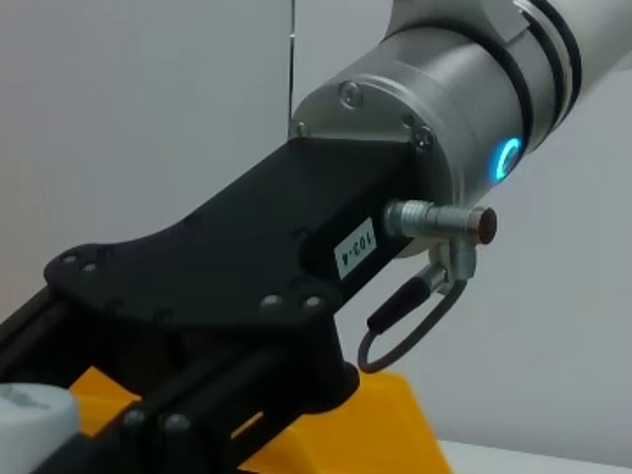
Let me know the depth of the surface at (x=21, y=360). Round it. 26 cm
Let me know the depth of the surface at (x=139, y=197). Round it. 76 cm
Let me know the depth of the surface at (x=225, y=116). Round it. 87 cm
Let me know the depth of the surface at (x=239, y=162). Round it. 89 cm
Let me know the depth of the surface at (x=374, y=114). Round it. 31 cm
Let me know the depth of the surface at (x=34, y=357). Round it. 26 cm
